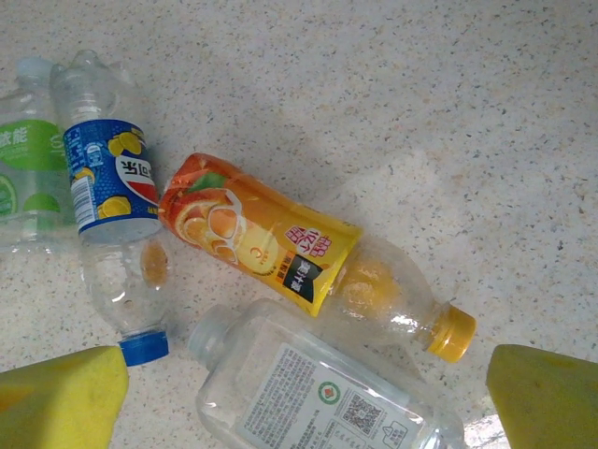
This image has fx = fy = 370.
[request] Which horizontal side of the robot's hand does the orange-labelled bottle at (262, 239) occupy in the photo?
a: right
b: left
[reply] b
[request] Tell me whether the blue-labelled bottle at (112, 188) is left or right of the orange-labelled bottle at (262, 239) in the image.
a: left
b: right
[reply] a
[request] Which way along the left-right axis of the frame is the green-labelled bottle at (28, 159) from the hand?
a: right
b: left
[reply] b
[request] When the green-labelled bottle at (28, 159) is moved to the orange-labelled bottle at (262, 239), is the motion up or down in the image?
a: down
b: up
[reply] a
[request] If the camera-carrying gripper advances 6.2 centimetres, do the fingertips travel past the point even with the orange-labelled bottle at (262, 239)?
a: No
b: Yes
[reply] a
